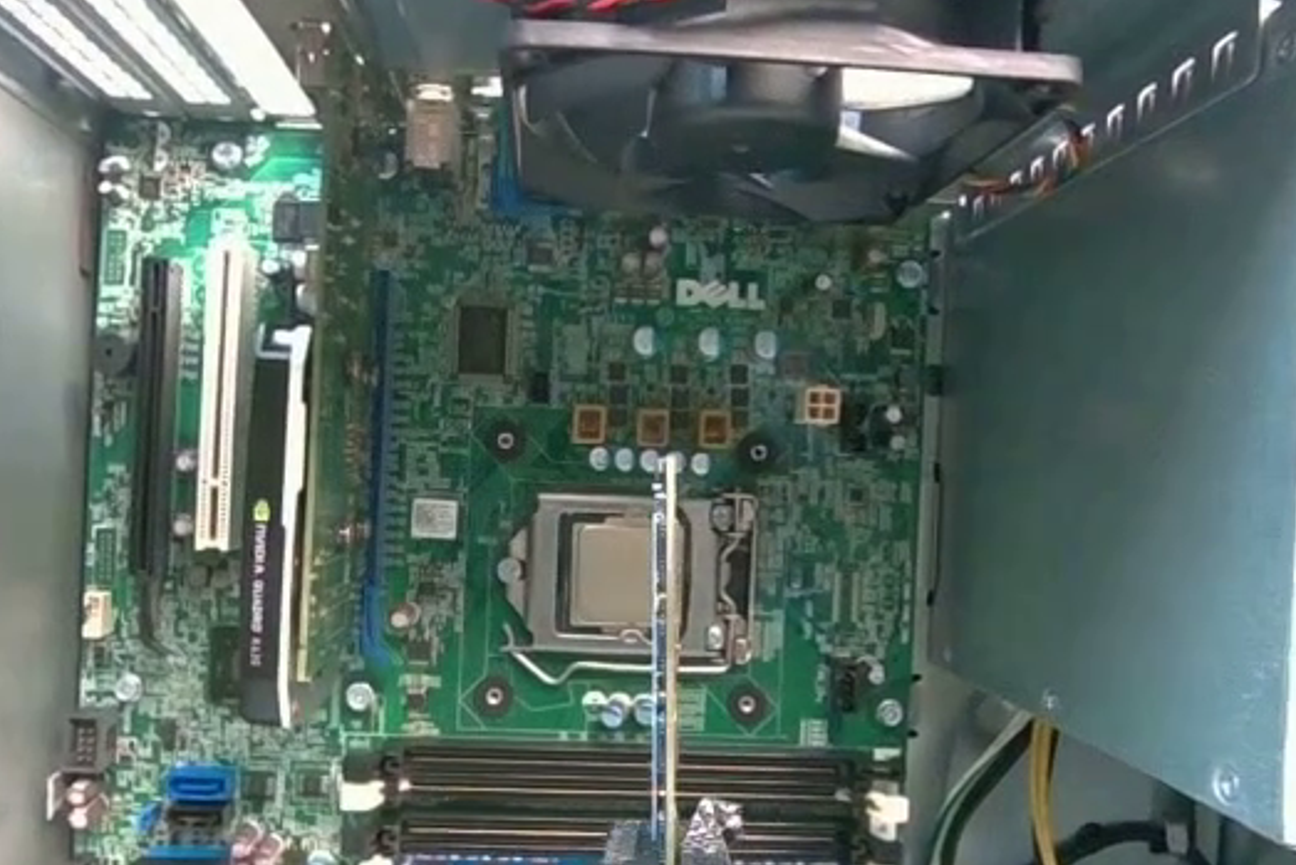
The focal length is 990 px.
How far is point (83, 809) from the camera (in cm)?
27.1
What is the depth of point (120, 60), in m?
0.243
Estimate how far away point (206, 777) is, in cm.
27.6
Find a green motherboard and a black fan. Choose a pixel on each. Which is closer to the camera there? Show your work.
Green motherboard: at (467, 377), depth ≈ 28.8 cm
Black fan: at (818, 97), depth ≈ 18.0 cm
Compare the depths: 18.0 < 28.8
Closer: black fan
